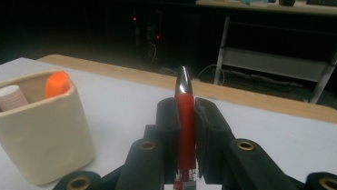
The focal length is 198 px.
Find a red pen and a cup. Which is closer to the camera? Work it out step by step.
Red pen: pixel (185, 132), depth ≈ 9.4 cm
Cup: pixel (34, 124), depth ≈ 18.6 cm
Depths: 9.4 < 18.6
Closer to the camera: red pen
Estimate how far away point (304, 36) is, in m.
1.332
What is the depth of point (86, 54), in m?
1.532
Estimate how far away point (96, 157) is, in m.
0.268
